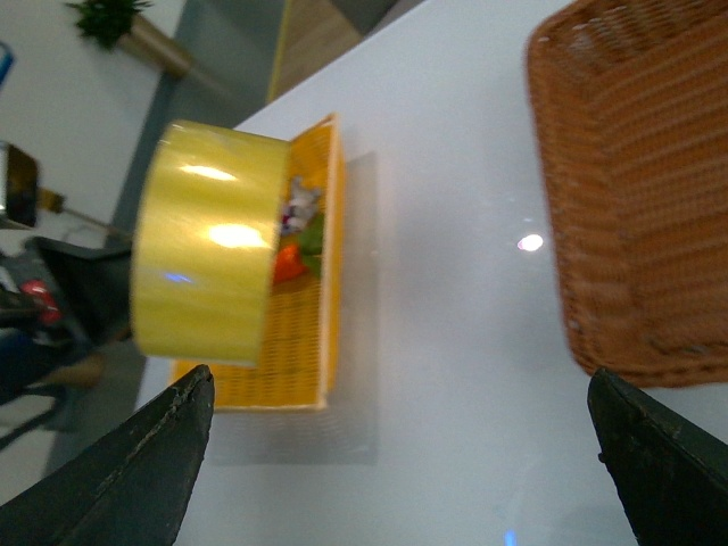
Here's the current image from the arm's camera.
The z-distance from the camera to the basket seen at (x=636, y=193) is 36.3 cm.
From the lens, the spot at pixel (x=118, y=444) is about 7.2 cm away.
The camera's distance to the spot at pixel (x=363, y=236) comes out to 57.3 cm.
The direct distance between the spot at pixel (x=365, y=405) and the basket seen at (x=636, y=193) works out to 31.7 cm.
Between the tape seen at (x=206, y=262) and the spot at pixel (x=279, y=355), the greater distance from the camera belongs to the spot at pixel (x=279, y=355).
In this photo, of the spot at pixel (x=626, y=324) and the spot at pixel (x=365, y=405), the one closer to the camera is the spot at pixel (x=626, y=324).
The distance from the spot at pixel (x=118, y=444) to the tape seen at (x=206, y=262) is 9.5 cm.
